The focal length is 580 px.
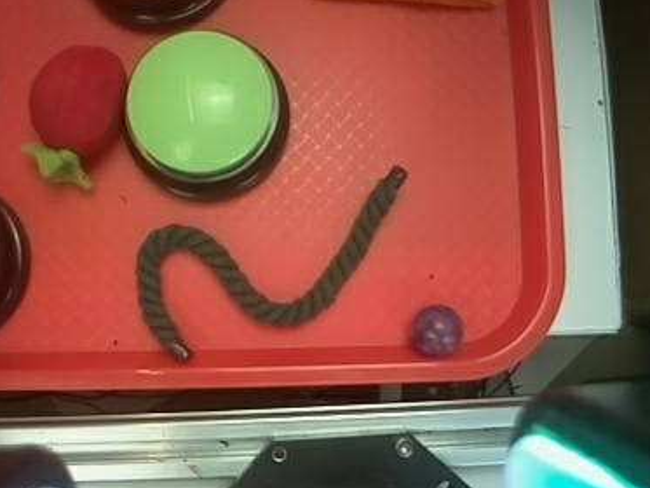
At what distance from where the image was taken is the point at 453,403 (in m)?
0.291

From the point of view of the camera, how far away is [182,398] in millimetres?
291

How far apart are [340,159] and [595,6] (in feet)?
0.577

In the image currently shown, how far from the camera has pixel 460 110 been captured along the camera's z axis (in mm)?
319

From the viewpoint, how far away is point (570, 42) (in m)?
0.331

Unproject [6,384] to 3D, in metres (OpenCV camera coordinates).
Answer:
(-0.161, 0.070, 0.275)

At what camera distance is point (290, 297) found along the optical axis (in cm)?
30.0

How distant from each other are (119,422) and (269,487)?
85 millimetres

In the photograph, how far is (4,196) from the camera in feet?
0.973

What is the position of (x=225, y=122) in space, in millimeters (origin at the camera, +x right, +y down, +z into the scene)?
(-47, -57, 273)

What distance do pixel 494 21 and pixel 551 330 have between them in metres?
0.173

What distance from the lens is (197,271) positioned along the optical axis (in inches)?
11.75

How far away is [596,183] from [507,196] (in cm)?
5.2

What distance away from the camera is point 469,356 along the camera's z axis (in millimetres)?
296

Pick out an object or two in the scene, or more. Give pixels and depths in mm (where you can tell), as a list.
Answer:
- rope (277, 314)
- green button (204, 107): 272 mm
